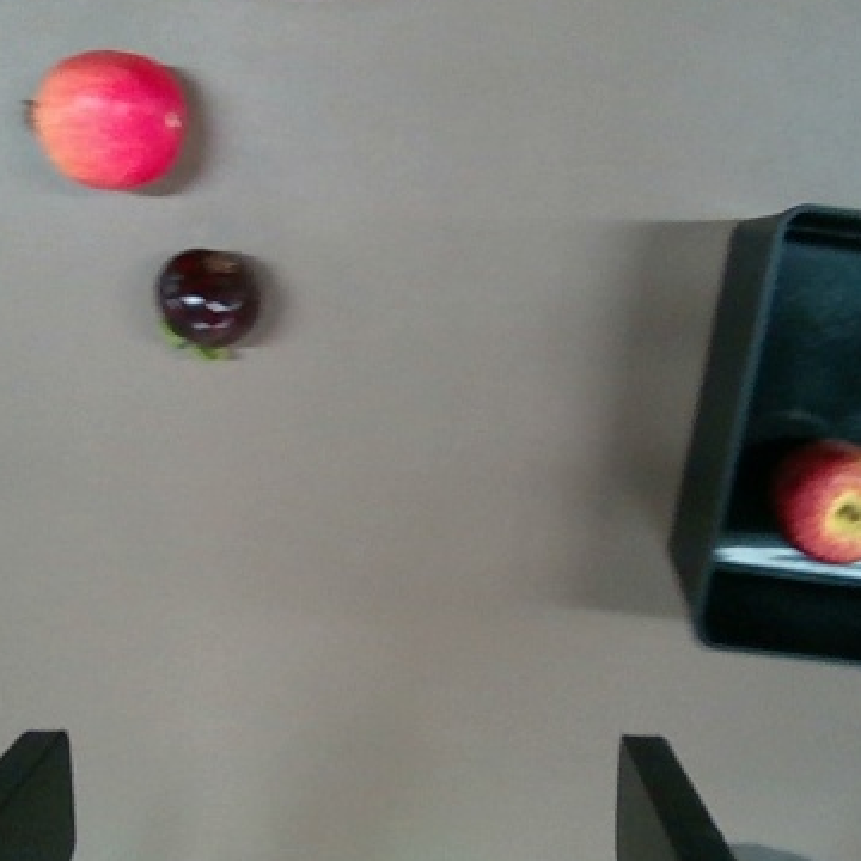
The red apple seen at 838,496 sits 443 mm from the gripper's fingertips.
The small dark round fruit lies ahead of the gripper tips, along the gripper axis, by 372 mm.
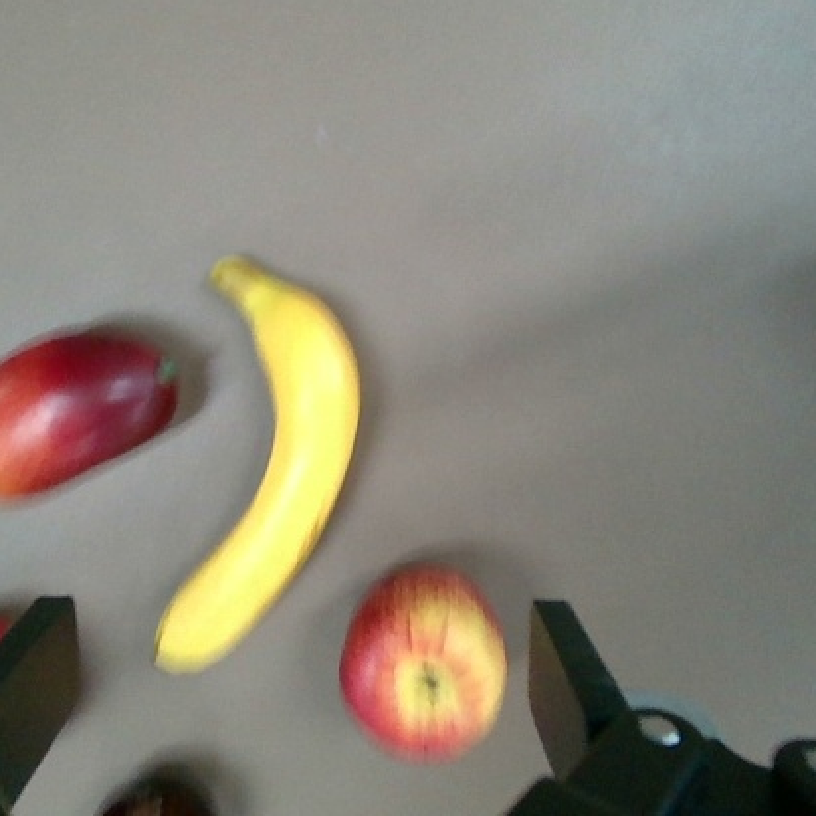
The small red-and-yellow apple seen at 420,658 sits 167 mm from the gripper's fingertips.
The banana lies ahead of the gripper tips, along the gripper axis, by 173 mm.
